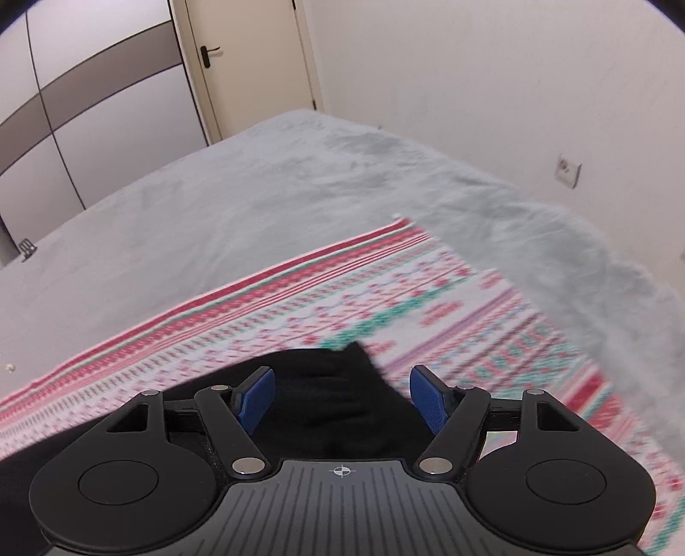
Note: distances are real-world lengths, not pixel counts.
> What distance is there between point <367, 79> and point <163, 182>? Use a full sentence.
The distance of point <367, 79> from point <163, 182> is about 50.8 inches.
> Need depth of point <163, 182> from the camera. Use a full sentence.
The distance from the camera to point <163, 182> is 30.4 inches.
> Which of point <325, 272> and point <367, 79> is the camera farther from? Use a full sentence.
Comparing how far point <325, 272> and point <367, 79> are from the camera, the farther is point <367, 79>.
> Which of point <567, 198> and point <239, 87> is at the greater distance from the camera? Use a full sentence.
From the camera's viewpoint, the farther of point <567, 198> and point <239, 87> is point <239, 87>.
